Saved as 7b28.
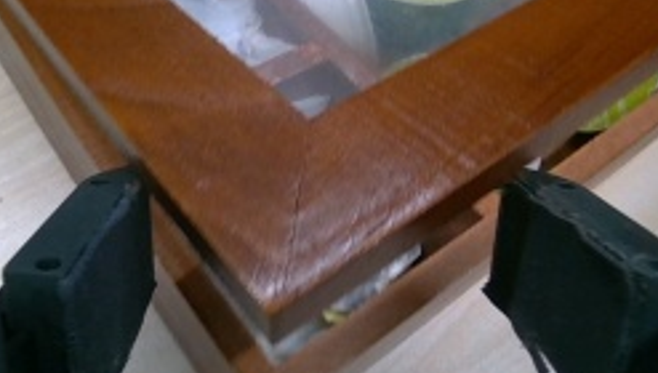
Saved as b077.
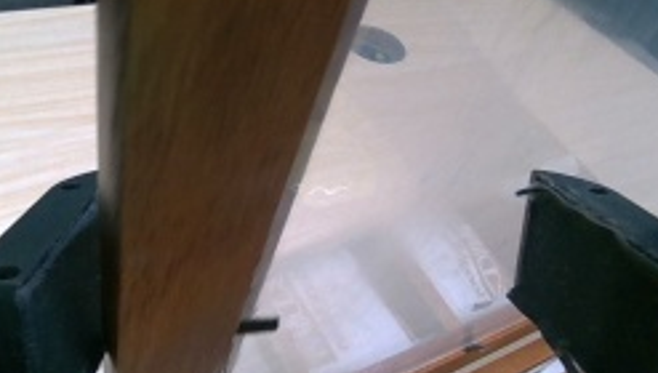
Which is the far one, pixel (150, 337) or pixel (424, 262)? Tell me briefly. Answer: Looks like pixel (424, 262).
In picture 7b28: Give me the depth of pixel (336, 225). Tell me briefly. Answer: 0.08 m.
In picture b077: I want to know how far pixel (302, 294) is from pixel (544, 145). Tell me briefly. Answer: That's roughly 0.05 m.
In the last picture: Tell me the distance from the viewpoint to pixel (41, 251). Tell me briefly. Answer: I'd estimate 0.07 m.
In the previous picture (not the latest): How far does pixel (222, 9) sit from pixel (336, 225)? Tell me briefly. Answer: approx 0.09 m
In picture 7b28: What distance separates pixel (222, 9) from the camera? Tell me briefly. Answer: About 0.15 m from the camera.
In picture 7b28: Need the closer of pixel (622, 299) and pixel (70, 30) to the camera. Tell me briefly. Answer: Pixel (622, 299) sits closer.
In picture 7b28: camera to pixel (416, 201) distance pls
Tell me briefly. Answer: The camera is 0.08 m from pixel (416, 201).
